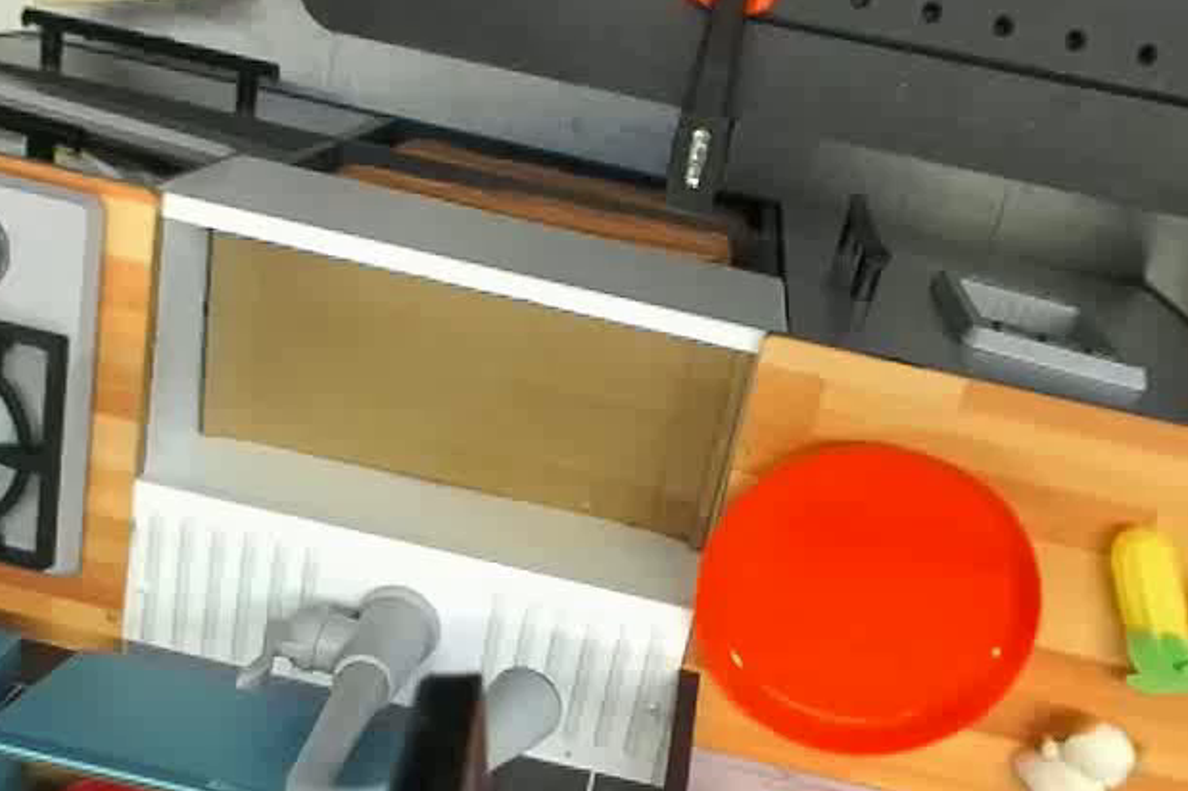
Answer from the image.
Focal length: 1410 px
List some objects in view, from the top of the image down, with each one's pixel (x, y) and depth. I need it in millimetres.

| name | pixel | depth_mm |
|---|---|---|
| red plate | [856, 598] | 754 |
| white garlic | [1104, 753] | 730 |

